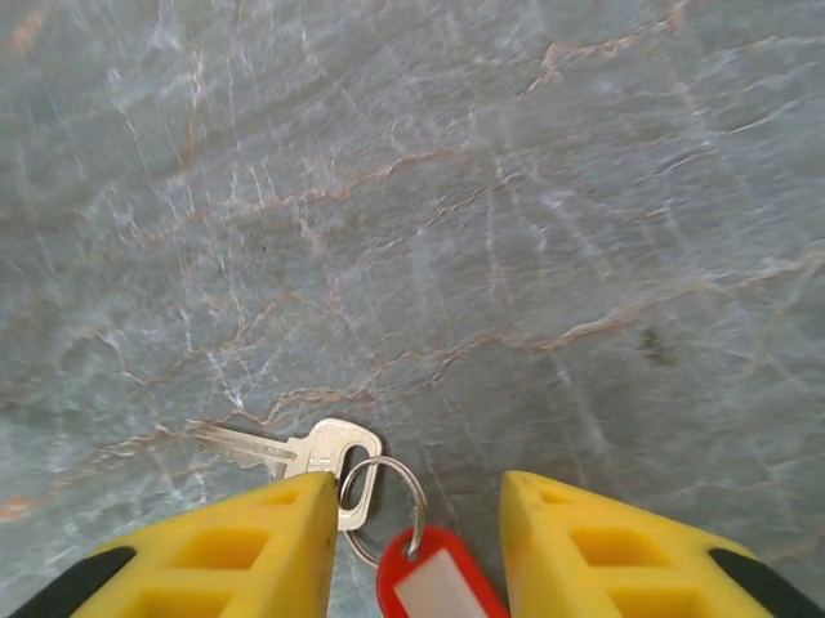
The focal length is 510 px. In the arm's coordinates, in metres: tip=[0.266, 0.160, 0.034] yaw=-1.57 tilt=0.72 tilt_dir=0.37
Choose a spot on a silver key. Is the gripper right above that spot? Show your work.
Silver key: at (328, 443)
Where the gripper would land: (448, 478)
Offset right in the picture ≈ -0.030 m
Offset up in the picture ≈ 0.007 m
Picture right, in the arm's axes = (cos(yaw), sin(yaw)) = (cos(-1.57), sin(-1.57)) = (0.001, -1.000)
Picture up, in the arm's axes = (-sin(yaw), cos(yaw)) = (1.000, 0.001)
Move = offset right * picture right + offset up * picture up = -0.030 * (0.001, -1.000) + 0.007 * (1.000, 0.001) = (0.007, 0.030) m
Goal = tip + move = (0.266, 0.160) + (0.007, 0.030) = (0.273, 0.190) m
Distance to move = sqrt(0.007^2 + 0.030^2) = 0.031 m
Lined up (within 0.02 m)? 0.031 >= 0.02, so no
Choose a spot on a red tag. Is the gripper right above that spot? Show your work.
Red tag: at (442, 585)
Where the gripper would land: (448, 478)
Offset right in the picture ≈ -0.002 m
Offset up in the picture ≈ -0.022 m
Picture right, in the arm's axes = (cos(yaw), sin(yaw)) = (cos(-1.57), sin(-1.57)) = (0.001, -1.000)
Picture up, in the arm's axes = (-sin(yaw), cos(yaw)) = (1.000, 0.001)
Move = offset right * picture right + offset up * picture up = -0.002 * (0.001, -1.000) + (-0.022) * (1.000, 0.001) = (-0.022, 0.002) m
Goal = tip + move = (0.266, 0.160) + (-0.022, 0.002) = (0.244, 0.162) m
Distance to move = sqrt((-0.022)^2 + 0.002^2) = 0.022 m
Lined up (within 0.02 m)? 0.022 >= 0.02, so no
